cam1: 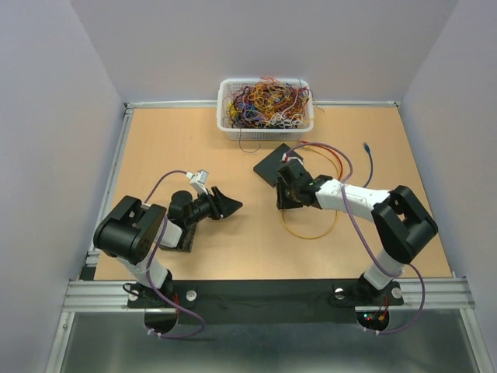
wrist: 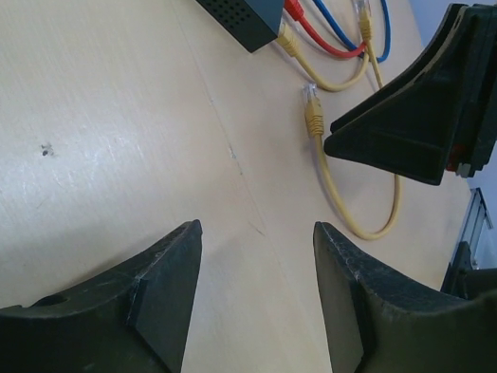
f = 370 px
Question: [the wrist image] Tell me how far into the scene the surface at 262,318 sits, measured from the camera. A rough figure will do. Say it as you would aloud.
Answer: Twenty-one centimetres

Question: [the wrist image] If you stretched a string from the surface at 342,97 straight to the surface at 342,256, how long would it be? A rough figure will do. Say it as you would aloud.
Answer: Twenty-eight centimetres

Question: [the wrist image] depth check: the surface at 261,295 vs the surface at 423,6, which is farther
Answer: The surface at 423,6

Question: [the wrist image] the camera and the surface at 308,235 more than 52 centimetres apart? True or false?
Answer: False

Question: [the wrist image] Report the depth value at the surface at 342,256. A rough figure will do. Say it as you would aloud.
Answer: Ten centimetres

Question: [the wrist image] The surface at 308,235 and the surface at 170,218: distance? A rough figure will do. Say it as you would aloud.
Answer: Twelve centimetres

